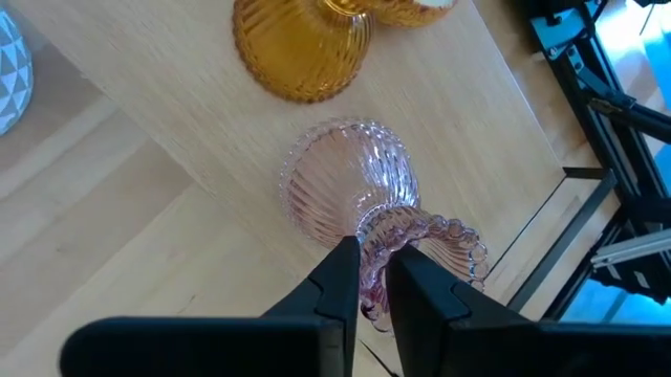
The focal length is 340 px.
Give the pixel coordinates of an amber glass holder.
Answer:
[302,42]

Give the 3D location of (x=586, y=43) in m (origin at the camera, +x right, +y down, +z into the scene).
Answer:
(0.321, -0.192, 0.434)

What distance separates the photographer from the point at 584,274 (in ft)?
1.743

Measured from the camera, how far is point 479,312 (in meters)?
0.061

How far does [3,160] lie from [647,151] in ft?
2.576

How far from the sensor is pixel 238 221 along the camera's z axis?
0.569 ft

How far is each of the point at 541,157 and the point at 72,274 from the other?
382 mm

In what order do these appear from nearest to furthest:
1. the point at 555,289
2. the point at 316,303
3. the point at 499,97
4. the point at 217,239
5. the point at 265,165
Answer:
the point at 316,303 < the point at 265,165 < the point at 499,97 < the point at 217,239 < the point at 555,289

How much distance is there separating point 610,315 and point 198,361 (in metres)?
0.798

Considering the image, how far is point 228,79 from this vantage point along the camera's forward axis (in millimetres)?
164

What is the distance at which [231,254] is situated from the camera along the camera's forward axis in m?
0.319

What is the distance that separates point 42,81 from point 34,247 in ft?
0.419

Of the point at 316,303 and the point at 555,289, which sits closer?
the point at 316,303

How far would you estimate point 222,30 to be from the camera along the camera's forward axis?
16.1cm

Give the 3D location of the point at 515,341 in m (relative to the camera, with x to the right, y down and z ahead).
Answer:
(0.020, 0.017, 0.039)

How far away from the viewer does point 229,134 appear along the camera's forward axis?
6.58 inches

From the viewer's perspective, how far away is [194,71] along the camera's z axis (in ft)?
0.519
